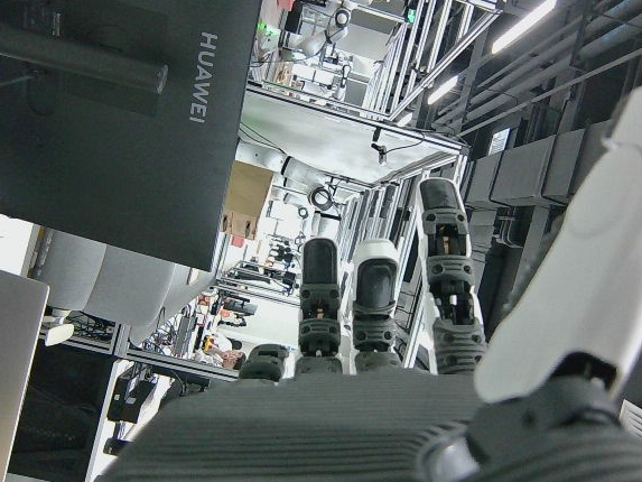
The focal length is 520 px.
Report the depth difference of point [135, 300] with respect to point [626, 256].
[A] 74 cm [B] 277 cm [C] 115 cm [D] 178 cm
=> D
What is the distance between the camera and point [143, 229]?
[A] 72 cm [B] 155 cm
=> A
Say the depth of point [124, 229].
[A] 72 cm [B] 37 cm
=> A
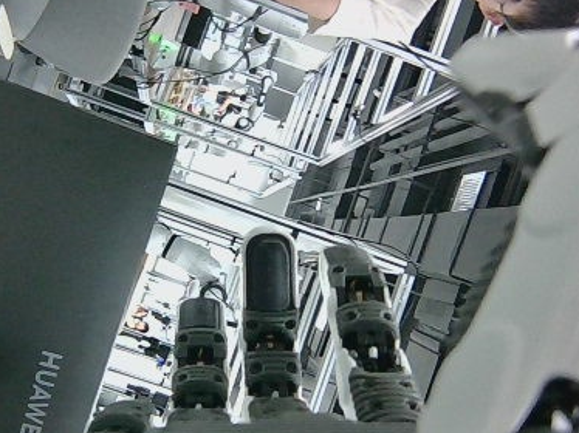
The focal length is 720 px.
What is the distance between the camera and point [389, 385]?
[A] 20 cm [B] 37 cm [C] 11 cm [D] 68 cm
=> A
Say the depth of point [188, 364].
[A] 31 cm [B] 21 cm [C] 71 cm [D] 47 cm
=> B
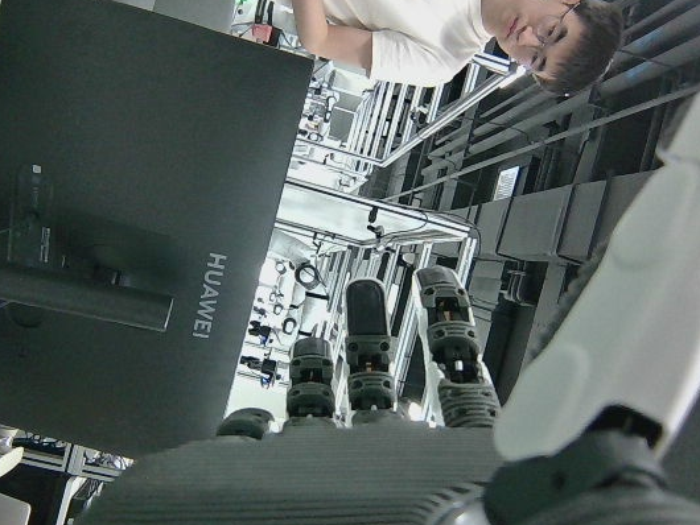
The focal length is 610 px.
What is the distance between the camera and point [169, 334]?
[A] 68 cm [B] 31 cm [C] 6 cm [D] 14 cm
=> A
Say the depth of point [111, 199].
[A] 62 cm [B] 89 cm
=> A
